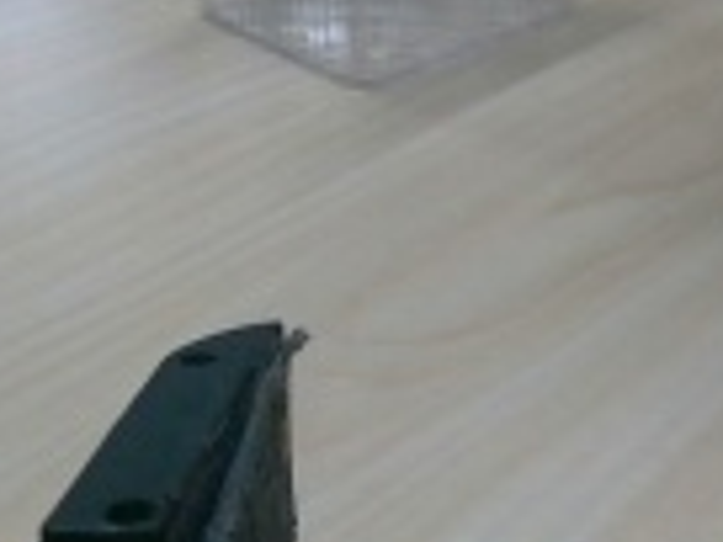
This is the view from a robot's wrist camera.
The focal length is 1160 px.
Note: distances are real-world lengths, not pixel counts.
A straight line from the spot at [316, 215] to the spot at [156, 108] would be 2.9 in long.
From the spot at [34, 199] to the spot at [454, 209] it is 4.0 in.
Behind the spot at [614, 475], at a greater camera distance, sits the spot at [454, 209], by 3.1 in.
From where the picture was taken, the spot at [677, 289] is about 10.0 in away.
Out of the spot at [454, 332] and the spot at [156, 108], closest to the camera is the spot at [454, 332].
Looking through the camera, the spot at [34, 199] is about 11.4 in away.
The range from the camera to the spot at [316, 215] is 11.1 in.
